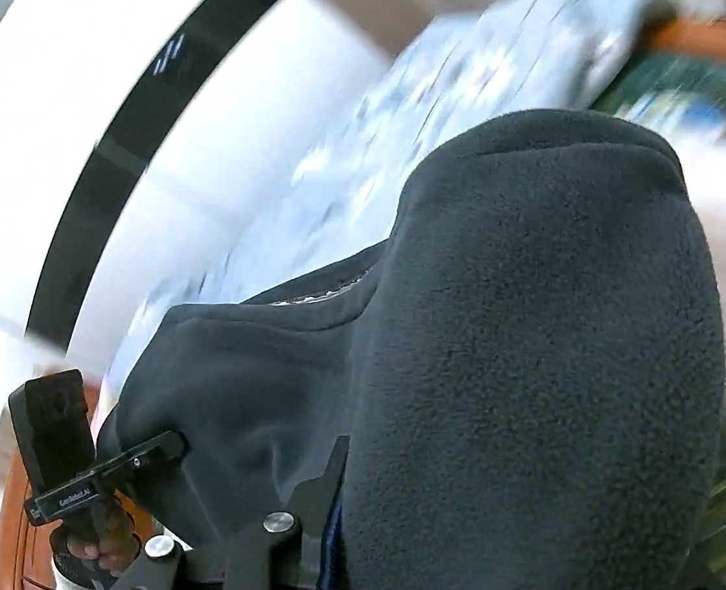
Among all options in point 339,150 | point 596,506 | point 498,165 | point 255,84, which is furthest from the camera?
point 255,84

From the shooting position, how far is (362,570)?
0.072 metres

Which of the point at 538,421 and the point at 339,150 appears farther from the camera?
the point at 339,150

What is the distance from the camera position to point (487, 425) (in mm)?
74

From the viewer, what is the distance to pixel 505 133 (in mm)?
102

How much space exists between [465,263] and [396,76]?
3.696 ft

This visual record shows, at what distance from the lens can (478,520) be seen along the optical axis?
6.6cm

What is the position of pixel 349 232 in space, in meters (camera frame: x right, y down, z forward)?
(-0.030, -0.129, 0.818)

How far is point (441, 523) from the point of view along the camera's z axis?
0.070 meters

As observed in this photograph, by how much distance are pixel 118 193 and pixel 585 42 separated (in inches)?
70.40

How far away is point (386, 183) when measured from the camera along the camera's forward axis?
30.75 inches

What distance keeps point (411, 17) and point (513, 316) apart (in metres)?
2.186

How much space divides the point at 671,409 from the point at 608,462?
16 millimetres

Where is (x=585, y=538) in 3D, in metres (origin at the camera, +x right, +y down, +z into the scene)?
(0.037, 0.041, 0.051)

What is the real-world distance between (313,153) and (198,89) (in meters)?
0.673

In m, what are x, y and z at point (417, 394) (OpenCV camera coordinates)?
(0.012, 0.022, 0.086)

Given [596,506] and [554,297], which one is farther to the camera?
[554,297]

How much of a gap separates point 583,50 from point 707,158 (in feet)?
0.983

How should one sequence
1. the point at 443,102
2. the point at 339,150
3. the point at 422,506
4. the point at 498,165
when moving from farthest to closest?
1. the point at 339,150
2. the point at 443,102
3. the point at 498,165
4. the point at 422,506

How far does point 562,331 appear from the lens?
75 millimetres

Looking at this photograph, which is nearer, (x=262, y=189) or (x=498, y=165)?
(x=498, y=165)

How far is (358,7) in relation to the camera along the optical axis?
1607 mm

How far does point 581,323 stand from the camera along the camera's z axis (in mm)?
74
